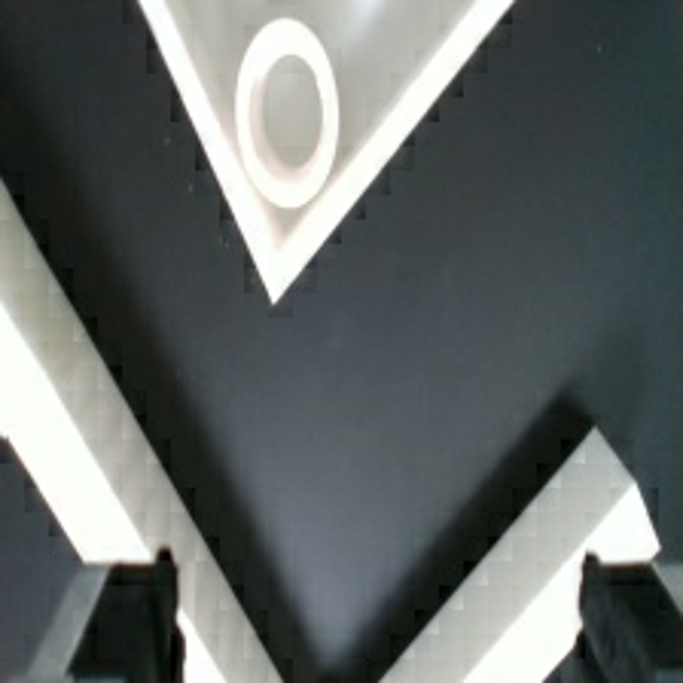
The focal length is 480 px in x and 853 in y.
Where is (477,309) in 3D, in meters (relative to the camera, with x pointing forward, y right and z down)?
(0.194, 0.053, -0.006)

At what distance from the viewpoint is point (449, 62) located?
0.480 feet

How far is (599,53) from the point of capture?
18.0cm

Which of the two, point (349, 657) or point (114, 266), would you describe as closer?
point (114, 266)

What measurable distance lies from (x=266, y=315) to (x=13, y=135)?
3.87 inches

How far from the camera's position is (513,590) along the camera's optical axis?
19.0 centimetres

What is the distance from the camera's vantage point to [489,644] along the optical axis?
0.188m

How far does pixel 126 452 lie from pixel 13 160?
7.3 cm

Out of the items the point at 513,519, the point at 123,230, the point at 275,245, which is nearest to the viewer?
the point at 275,245

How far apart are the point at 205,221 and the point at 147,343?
0.120 ft

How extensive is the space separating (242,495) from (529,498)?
12.3cm

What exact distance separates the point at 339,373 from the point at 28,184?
4.84 inches

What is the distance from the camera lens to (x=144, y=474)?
188 mm

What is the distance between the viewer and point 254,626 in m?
0.213

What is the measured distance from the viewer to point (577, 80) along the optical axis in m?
0.181

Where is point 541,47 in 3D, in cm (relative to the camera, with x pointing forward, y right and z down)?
(17.8, 7.2, -6.0)

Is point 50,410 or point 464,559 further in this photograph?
point 464,559

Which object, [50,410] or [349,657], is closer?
[50,410]

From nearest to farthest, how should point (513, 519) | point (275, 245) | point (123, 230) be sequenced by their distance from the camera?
1. point (275, 245)
2. point (123, 230)
3. point (513, 519)

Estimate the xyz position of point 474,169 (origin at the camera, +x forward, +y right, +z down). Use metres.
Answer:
(0.185, 0.049, -0.036)

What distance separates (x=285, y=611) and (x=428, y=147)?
0.415 ft

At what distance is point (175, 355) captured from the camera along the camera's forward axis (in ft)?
0.628

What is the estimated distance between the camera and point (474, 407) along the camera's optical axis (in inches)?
7.89
